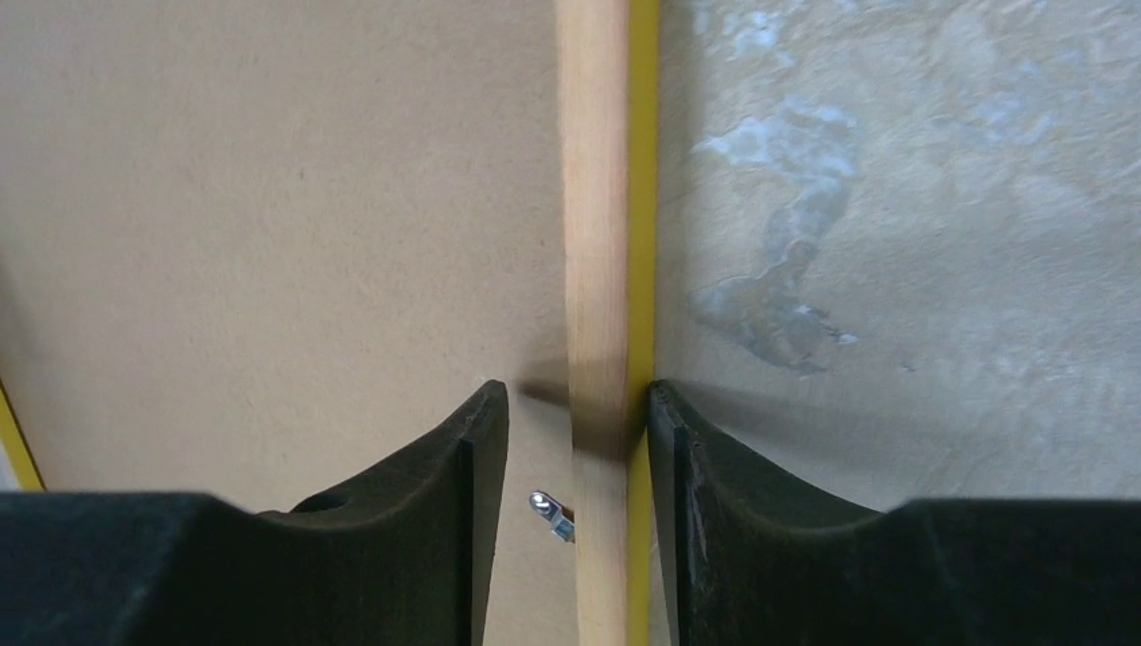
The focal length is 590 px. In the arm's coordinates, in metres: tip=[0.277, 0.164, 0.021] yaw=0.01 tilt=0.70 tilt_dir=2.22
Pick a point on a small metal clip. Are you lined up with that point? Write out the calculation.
Small metal clip: pixel (556, 514)
Where the gripper would land if lowered straight down: (575, 392)
Gap right in the image ≈ -0.006 m
Gap up in the image ≈ -0.041 m
Image right, in the arm's axes = (cos(yaw), sin(yaw)) = (cos(0.01), sin(0.01)) = (1.000, 0.010)
Image up, in the arm's axes = (-sin(yaw), cos(yaw)) = (-0.010, 1.000)
Move = gap right * image right + gap up * image up = -0.006 * (1.000, 0.010) + (-0.041) * (-0.010, 1.000) = (-0.006, -0.041) m
Goal = tip + move = (0.277, 0.164) + (-0.006, -0.041) = (0.271, 0.123) m
Length of the move = sqrt((-0.006)^2 + (-0.041)^2) = 0.041 m
Lined up (within 0.02 m)? 0.041 >= 0.02, so no
